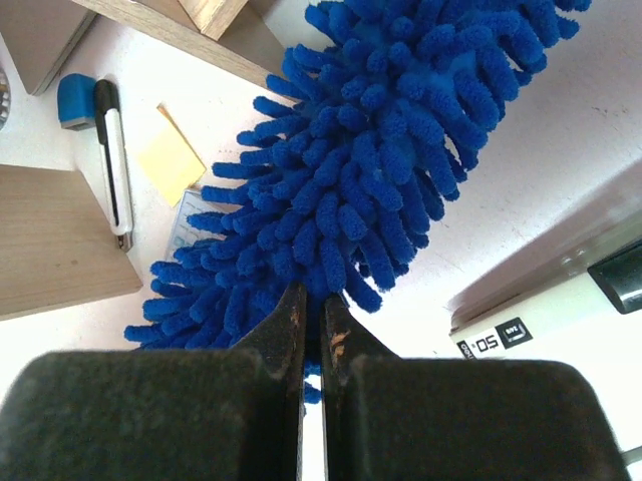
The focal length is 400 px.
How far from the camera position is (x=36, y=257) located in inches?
12.94

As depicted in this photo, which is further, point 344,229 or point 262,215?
point 262,215

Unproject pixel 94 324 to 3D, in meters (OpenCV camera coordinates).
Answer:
(-0.247, 0.087, 0.433)

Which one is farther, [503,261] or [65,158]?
[65,158]

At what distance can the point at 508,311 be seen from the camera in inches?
8.19

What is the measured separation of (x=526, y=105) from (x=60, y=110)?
0.42 meters

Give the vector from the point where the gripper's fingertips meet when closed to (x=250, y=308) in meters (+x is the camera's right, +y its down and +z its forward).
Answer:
(-0.026, 0.008, 0.007)

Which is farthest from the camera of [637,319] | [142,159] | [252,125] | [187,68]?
[142,159]

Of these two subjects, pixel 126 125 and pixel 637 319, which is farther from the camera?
pixel 126 125

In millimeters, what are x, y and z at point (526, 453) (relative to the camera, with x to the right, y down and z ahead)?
(16, 16, 30)

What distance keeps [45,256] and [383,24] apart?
0.33 metres

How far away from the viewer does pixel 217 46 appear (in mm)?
190

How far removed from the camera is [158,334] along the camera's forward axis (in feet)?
0.63

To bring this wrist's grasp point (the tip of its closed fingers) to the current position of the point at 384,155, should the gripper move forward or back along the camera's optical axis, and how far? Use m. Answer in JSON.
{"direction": "back", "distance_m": 0.018}

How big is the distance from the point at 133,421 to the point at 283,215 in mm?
117

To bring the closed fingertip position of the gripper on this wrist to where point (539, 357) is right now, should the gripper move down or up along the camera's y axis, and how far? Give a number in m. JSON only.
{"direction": "down", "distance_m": 0.041}

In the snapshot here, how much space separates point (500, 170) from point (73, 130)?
0.42 m

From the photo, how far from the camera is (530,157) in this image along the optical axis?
0.762ft

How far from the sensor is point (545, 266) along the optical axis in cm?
23.2

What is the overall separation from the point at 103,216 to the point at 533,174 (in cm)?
39.1

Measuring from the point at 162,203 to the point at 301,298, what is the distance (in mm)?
290

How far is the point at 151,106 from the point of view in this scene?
36.6 cm

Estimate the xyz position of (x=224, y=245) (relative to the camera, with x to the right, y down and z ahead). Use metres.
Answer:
(-0.039, 0.000, 0.162)

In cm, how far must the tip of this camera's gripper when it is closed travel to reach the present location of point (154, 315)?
9.3

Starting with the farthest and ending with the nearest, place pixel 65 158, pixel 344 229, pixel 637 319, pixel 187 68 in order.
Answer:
pixel 65 158 → pixel 187 68 → pixel 637 319 → pixel 344 229

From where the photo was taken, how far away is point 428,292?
10.46 inches

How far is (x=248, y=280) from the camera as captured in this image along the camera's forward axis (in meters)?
0.16
